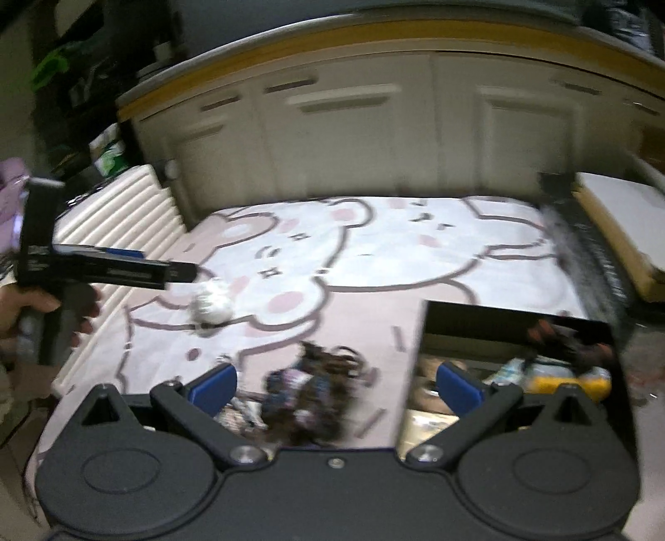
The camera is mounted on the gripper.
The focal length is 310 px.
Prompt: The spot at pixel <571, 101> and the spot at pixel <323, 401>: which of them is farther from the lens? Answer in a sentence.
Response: That would be the spot at pixel <571, 101>.

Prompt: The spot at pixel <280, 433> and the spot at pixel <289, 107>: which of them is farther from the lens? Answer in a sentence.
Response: That would be the spot at pixel <289, 107>.

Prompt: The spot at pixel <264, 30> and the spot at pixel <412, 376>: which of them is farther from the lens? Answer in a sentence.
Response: That would be the spot at pixel <264, 30>.

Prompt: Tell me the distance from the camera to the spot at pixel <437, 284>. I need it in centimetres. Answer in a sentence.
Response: I'd say 38.5 centimeters.

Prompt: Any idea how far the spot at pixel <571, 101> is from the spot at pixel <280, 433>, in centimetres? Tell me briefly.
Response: Looks like 67.3 centimeters.

